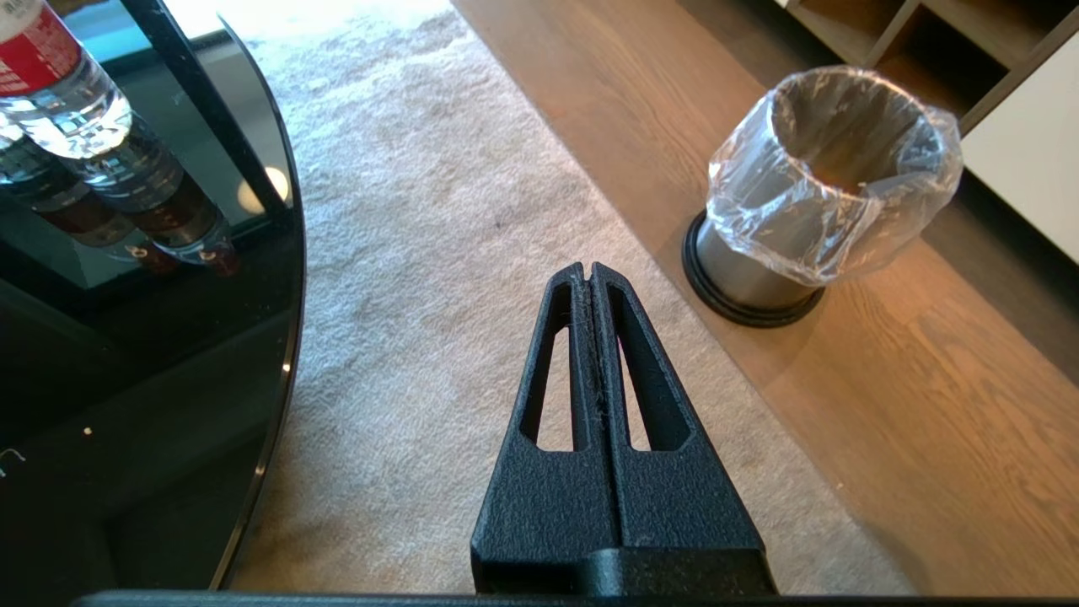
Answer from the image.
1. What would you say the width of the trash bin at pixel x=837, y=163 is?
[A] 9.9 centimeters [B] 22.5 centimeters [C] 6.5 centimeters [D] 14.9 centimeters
[B]
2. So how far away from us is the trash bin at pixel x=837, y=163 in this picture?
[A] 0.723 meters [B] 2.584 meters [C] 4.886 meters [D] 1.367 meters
[A]
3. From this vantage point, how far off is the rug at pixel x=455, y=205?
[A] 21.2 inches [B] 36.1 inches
[B]
